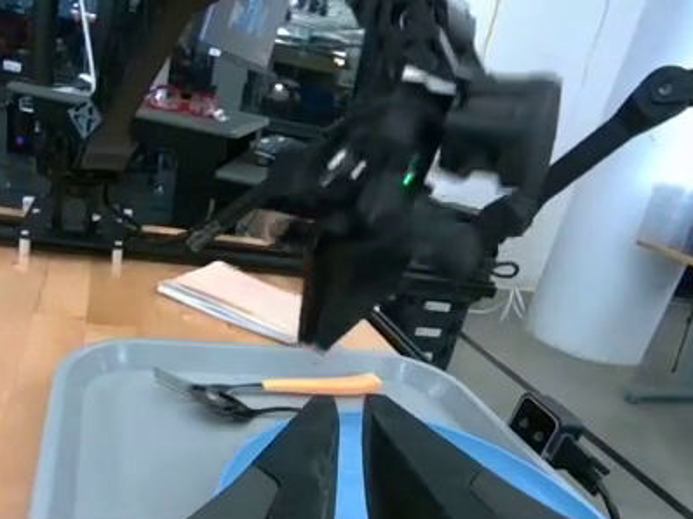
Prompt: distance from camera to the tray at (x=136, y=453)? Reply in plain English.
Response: I'd estimate 15.5 inches.

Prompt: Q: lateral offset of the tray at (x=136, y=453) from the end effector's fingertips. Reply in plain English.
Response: It's 4.8 inches to the left.

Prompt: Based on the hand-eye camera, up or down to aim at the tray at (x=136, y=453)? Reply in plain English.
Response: In the picture, down.

